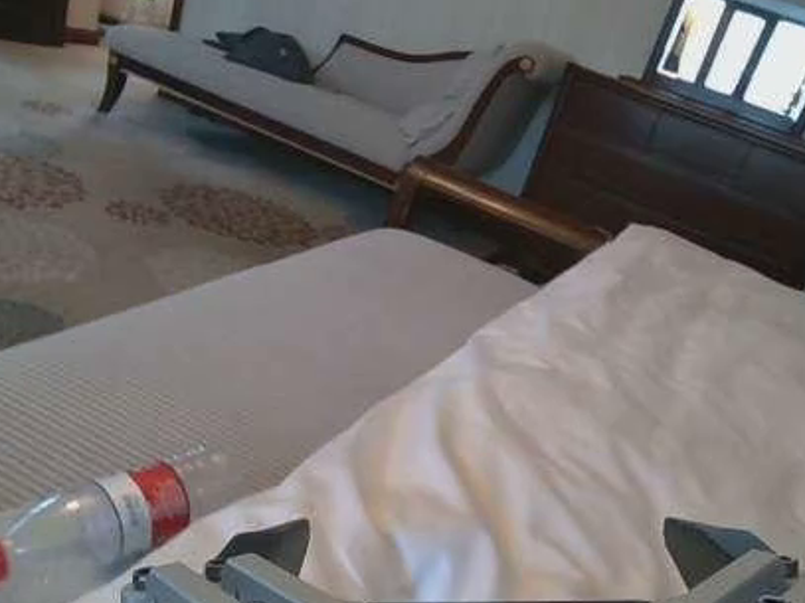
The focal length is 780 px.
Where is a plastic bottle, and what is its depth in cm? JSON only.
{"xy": [89, 532], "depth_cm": 55.5}
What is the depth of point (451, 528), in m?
0.463
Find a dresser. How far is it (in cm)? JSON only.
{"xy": [633, 153], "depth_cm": 288.1}
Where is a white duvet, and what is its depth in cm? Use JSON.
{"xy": [665, 384], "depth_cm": 82.4}
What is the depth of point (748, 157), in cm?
275.5
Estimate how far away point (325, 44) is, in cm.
358.6
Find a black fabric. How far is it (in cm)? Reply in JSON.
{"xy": [266, 50], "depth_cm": 337.6}
